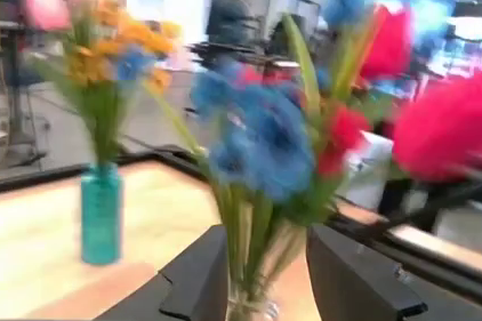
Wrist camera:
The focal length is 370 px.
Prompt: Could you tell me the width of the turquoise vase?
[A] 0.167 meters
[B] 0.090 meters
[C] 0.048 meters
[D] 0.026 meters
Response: C

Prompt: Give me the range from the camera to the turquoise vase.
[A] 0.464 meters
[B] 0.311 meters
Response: A

